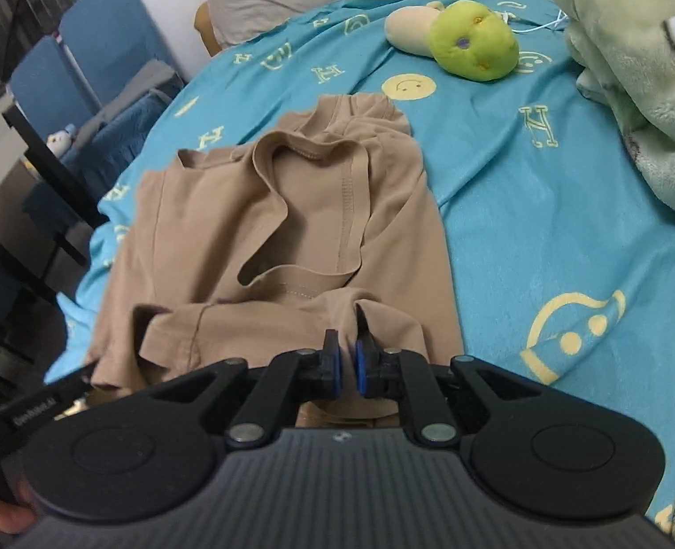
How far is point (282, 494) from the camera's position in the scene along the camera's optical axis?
4.3cm

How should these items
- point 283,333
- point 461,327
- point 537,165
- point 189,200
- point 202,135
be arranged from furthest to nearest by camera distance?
point 202,135 → point 189,200 → point 537,165 → point 461,327 → point 283,333

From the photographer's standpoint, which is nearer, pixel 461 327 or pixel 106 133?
pixel 461 327

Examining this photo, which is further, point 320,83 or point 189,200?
point 320,83

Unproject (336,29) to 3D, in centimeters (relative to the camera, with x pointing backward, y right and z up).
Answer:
(-49.7, -0.4, 46.1)

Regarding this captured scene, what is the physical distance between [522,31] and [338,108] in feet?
1.319

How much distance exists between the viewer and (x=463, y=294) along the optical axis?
0.181m

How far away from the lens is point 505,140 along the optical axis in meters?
0.239

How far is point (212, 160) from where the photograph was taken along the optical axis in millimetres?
314

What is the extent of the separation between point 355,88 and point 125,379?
385mm

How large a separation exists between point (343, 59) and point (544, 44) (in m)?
0.325

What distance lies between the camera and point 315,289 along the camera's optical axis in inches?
6.55

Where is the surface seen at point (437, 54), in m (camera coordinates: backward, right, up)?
(-0.325, 0.122, 0.269)

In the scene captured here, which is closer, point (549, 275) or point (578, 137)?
point (549, 275)

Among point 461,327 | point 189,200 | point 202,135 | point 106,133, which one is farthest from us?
point 106,133

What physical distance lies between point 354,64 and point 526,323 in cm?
41.2

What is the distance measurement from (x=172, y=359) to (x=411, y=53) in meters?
0.478

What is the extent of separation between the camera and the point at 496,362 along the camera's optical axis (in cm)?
15.1

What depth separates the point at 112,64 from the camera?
852 mm

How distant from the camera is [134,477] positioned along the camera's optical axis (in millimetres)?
40

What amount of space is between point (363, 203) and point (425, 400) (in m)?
0.159

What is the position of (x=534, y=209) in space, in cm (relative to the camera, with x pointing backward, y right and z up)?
(-20.3, 14.2, 4.6)

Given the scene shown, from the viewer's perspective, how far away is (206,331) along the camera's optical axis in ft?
0.489
